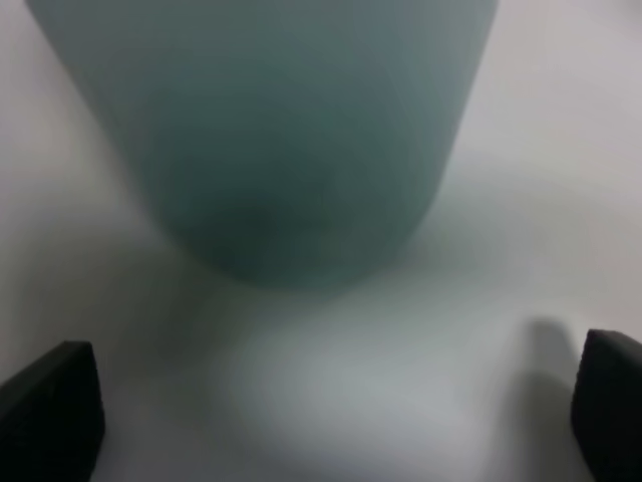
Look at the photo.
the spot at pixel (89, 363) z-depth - 4.7 in.
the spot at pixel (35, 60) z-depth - 6.2 in.
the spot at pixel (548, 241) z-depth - 5.1 in.
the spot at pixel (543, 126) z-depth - 5.7 in.
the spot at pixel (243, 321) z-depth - 4.8 in.
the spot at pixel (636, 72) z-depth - 6.1 in.
